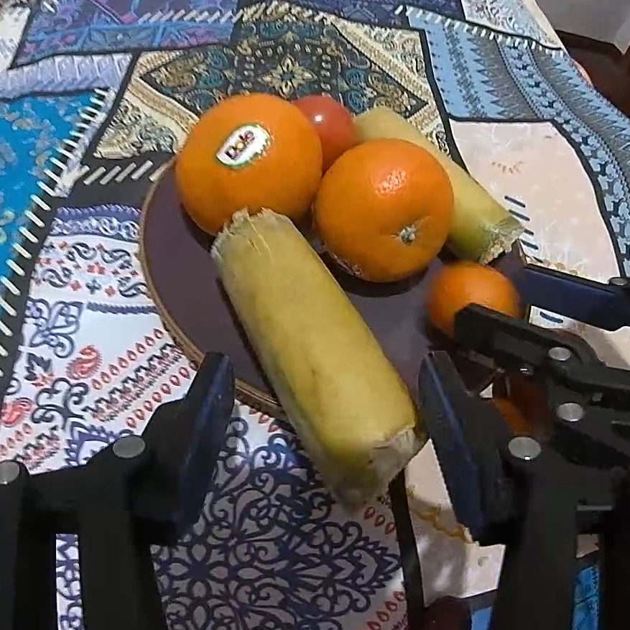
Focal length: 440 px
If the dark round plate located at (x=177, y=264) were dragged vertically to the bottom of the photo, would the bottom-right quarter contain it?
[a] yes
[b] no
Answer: b
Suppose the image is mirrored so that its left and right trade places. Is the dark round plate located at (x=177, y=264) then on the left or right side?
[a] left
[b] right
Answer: b
